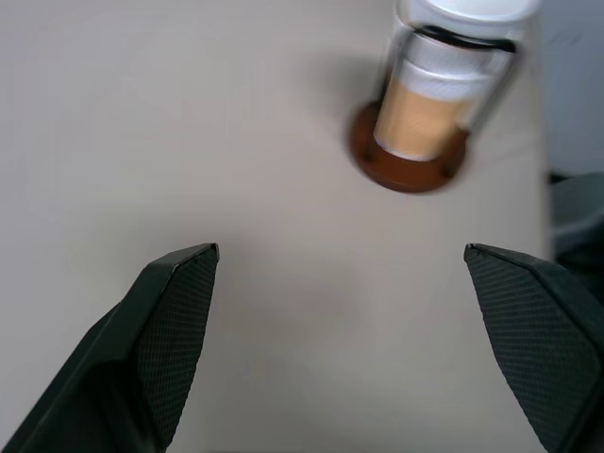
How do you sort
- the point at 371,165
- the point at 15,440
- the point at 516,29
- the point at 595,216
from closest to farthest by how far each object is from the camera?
1. the point at 15,440
2. the point at 516,29
3. the point at 371,165
4. the point at 595,216

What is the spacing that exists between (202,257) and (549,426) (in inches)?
3.10

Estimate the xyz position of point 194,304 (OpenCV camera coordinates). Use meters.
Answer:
(-0.024, 0.017, 0.084)

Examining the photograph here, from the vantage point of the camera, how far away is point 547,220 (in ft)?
0.97

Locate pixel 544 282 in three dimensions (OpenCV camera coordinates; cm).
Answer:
(4.7, 1.1, 7.1)

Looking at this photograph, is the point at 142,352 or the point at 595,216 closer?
the point at 142,352

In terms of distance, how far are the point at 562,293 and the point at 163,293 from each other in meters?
0.07

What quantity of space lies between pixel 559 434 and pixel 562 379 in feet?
0.03

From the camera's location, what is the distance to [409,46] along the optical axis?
8.63 inches

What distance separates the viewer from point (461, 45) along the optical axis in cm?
19.9

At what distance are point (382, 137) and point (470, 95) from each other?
7.5 cm

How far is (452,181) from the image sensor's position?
1.029 feet

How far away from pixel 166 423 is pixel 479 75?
0.24 meters

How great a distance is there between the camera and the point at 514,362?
7.9 cm

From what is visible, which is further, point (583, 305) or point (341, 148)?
point (341, 148)

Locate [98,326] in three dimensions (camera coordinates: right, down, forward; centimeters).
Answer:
(-3.8, 1.8, 6.9)

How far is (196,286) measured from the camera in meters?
0.09

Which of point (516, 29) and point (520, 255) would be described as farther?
point (516, 29)

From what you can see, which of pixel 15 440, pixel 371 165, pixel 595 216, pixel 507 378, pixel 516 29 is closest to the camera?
pixel 15 440

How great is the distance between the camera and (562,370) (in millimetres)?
65

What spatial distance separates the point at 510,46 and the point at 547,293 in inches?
7.39

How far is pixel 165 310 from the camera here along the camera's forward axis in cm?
6.8

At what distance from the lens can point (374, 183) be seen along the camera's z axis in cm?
31.0
